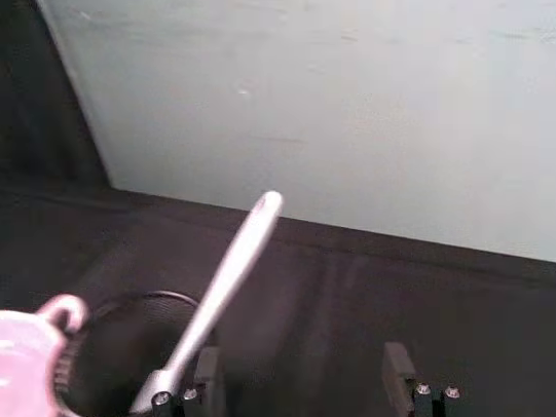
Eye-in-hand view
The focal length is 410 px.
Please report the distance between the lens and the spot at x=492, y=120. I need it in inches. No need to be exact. 24
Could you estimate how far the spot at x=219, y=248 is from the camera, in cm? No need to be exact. 45
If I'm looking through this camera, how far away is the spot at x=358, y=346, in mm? 335
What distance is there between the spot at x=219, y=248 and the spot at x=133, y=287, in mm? 98
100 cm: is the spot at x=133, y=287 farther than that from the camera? nope
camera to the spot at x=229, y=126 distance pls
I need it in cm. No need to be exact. 80
